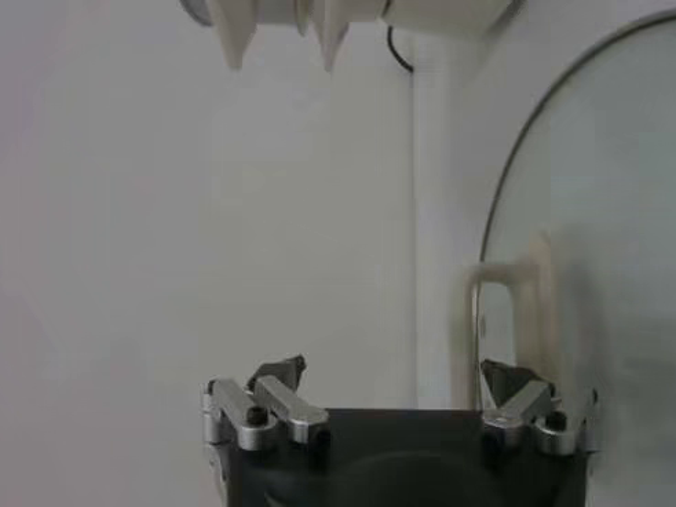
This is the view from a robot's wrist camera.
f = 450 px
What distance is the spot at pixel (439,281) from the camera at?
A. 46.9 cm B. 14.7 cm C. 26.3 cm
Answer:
A.
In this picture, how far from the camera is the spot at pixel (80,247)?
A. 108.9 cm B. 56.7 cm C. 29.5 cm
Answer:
B.
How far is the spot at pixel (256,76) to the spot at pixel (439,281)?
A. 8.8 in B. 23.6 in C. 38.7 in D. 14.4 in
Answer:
D.
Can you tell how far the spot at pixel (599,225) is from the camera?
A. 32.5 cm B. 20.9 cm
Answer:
B.
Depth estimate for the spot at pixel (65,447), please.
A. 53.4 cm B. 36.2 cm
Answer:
A.
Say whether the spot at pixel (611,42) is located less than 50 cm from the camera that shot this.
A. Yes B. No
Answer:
A.
